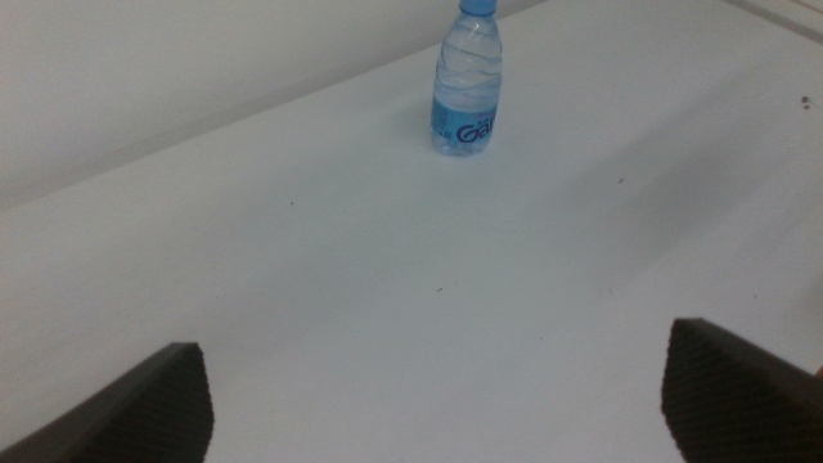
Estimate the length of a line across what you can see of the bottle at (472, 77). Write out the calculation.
True size ≈ 6.3 cm
Edges: (435, 74), (502, 81)
Apparent size = √((502 − 435)² + (81 − 74)²) = 67 px
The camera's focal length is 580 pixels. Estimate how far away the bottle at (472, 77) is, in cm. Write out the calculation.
Distance = focal length × true size / apparent size = 580 × 6.3 / 67 = 54.5 cm
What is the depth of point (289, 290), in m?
0.494
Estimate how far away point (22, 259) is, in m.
0.504
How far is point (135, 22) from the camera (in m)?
0.552
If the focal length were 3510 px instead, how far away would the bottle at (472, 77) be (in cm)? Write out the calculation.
Distance = focal length × true size / apparent size = 3510 × 6.3 / 67 = 330.0 cm
